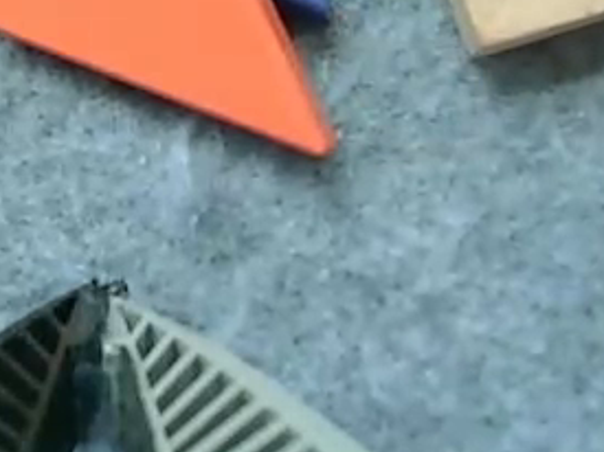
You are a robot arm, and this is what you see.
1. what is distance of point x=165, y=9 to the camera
Around 0.115 metres
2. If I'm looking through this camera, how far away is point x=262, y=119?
Around 0.118 metres
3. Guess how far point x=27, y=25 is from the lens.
Around 0.120 metres
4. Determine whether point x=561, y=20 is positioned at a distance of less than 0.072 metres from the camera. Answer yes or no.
No
